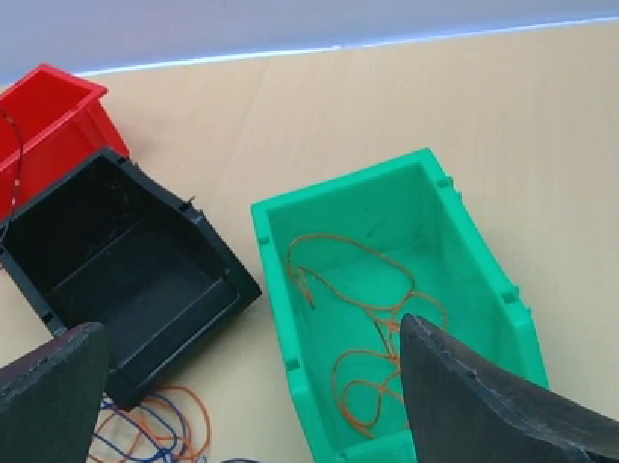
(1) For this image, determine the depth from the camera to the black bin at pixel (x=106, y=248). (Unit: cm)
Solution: Around 51.2 centimetres.
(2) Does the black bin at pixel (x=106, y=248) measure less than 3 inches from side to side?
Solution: No.
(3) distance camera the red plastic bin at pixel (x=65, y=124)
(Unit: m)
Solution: Around 0.521 metres.
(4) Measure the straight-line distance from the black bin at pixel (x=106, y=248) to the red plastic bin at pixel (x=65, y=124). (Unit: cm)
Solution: Around 11.5 centimetres.
